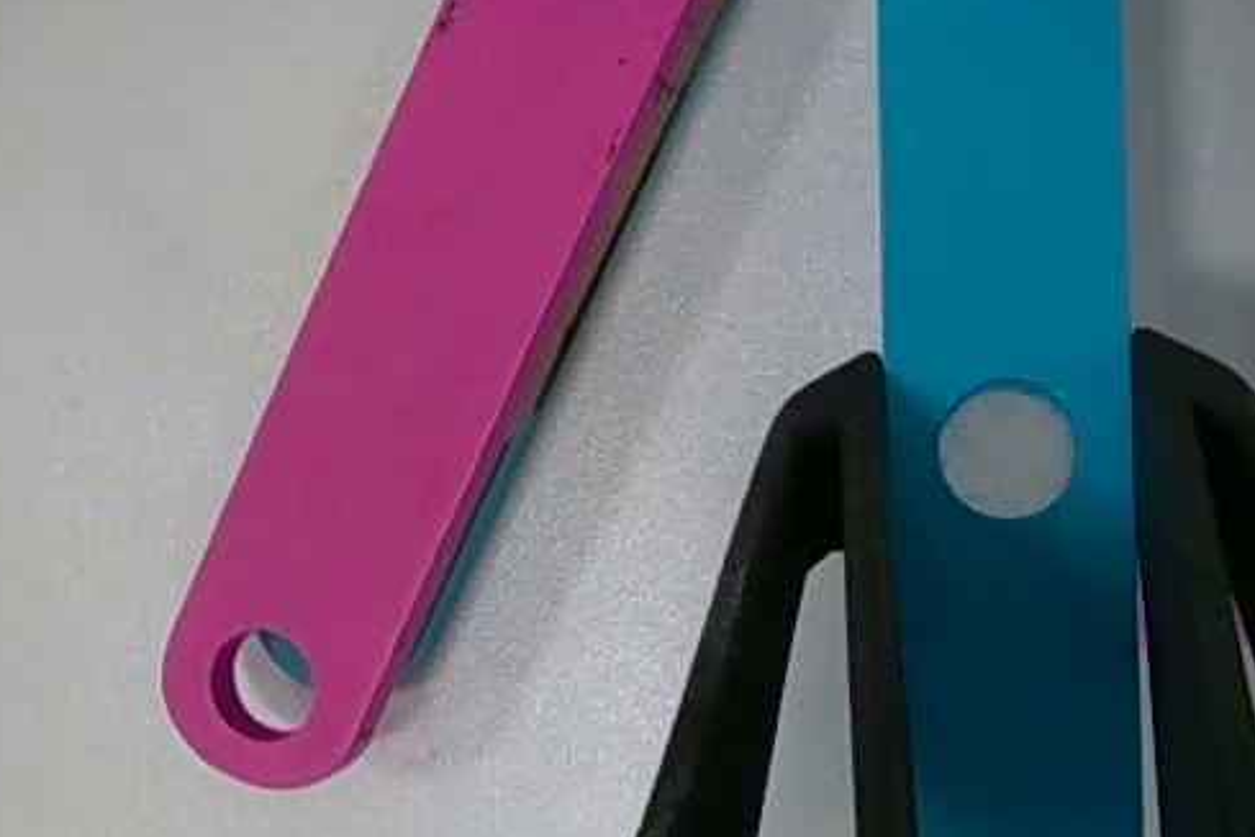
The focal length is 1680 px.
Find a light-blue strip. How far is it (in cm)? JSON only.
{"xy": [1002, 96], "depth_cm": 12.7}
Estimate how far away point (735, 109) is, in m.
0.15
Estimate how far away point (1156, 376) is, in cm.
12.6
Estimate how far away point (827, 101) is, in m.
0.15
